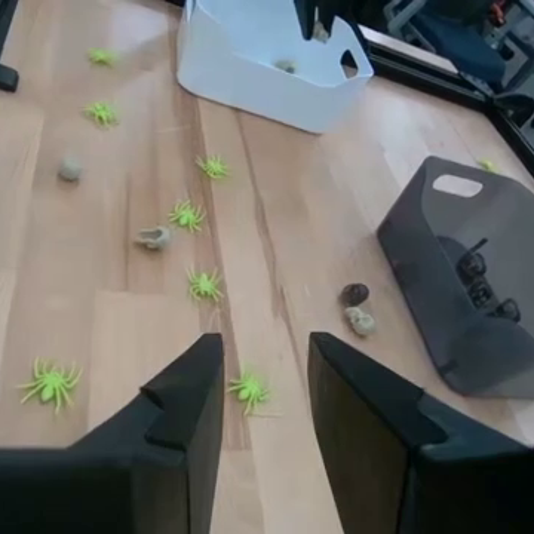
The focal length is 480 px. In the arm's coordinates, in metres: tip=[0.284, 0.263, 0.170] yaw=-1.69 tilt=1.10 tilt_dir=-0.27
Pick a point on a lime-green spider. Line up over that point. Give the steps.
Lime-green spider: pixel (55, 383)
Where the gripper would land: (139, 526)
Offset right in the picture ≈ -0.053 m
Offset up in the picture ≈ 0.063 m
Picture right, in the arm's axes = (cos(yaw), sin(yaw)) = (cos(-1.69), sin(-1.69)) = (-0.119, -0.993)
Picture up, in the arm's axes = (-sin(yaw), cos(yaw)) = (0.993, -0.119)
Move = offset right × picture right + offset up × picture up = -0.053 × (-0.119, -0.993) + 0.063 × (0.993, -0.119) = (0.069, 0.045) m
New position = tip + move = (0.284, 0.263) + (0.069, 0.045) = (0.353, 0.308) m
Distance to move = √(0.069² + 0.045²) = 0.082 m
Lined up already (within 0.02 m)? 0.082 ≥ 0.02, so no
